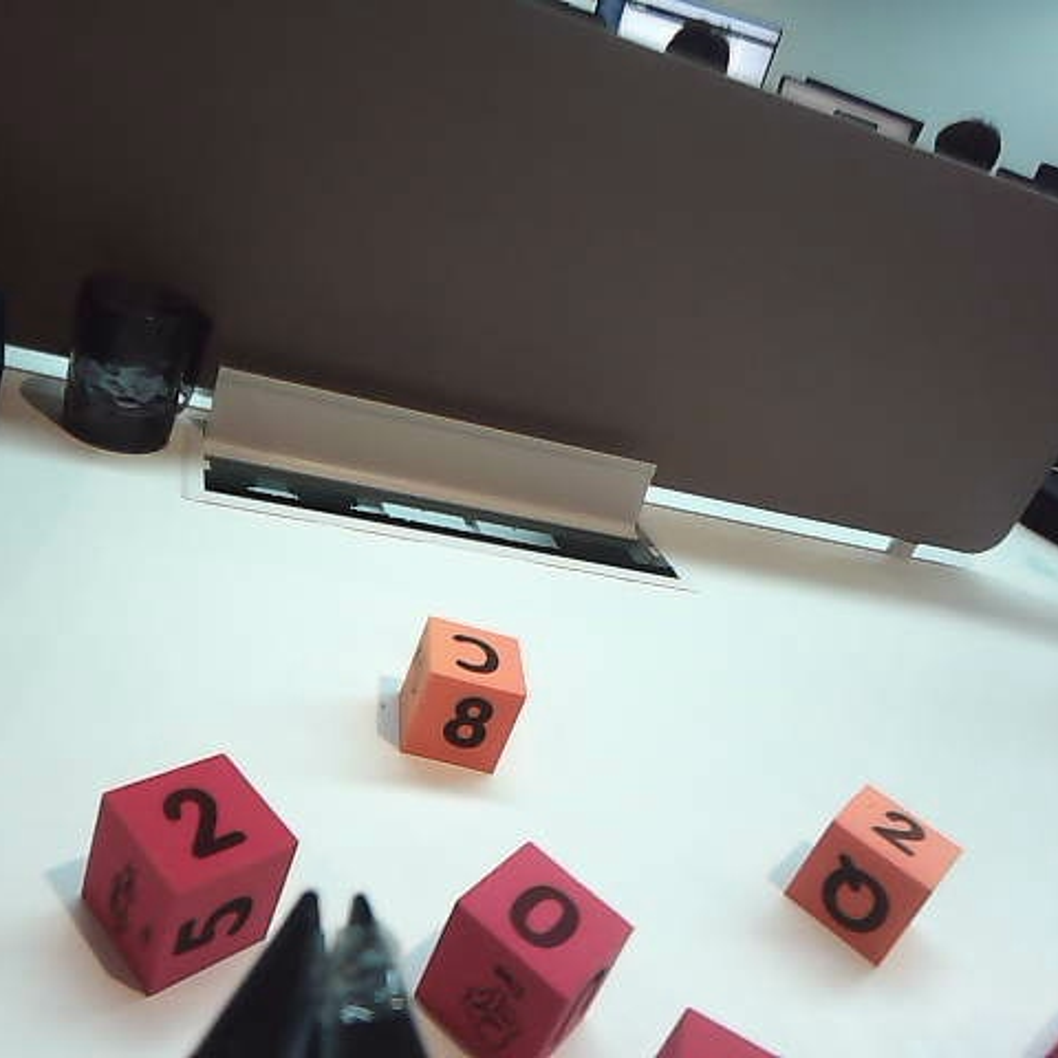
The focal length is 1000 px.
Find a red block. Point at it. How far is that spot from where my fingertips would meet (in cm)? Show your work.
Where the fingertips would meet: pixel (330, 933), depth ≈ 9.5 cm
Red block: pixel (192, 849), depth ≈ 34.1 cm
Forward = object depth - fingertip depth = 34.1 - 9.5 = 24.6 cm
Right of the fingertips ≈ -7.1 cm
Down from the fingertips ≈ 7.0 cm
Total distance = √(forward² + right² + down²) = √(24.6² + (-7.1)² + 7.0²) = 26.5 cm
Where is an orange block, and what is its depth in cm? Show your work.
Location: (878, 860)
Edges: (830, 929), (912, 815)
Apparent size = √((912 - 830)² + (929 - 815)²) = 140 px
Actual size ≈ 6.9 cm
Distance from the camera = focal length × actual size / apparent size = 1000 × 6.9 / 140 = 49.3 cm
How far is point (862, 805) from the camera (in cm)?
49.3
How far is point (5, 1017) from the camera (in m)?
0.324
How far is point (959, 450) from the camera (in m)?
0.936
